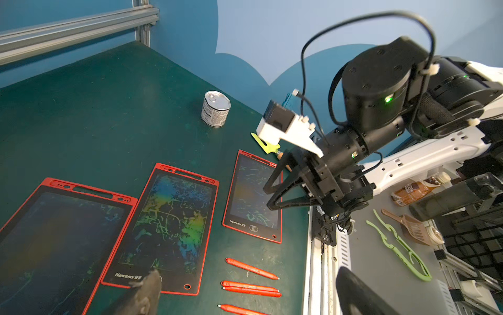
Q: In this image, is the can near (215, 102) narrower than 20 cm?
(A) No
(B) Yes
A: B
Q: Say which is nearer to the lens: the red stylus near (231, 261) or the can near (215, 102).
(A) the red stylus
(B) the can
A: A
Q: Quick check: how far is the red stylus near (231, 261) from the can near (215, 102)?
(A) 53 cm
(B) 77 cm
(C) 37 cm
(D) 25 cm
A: C
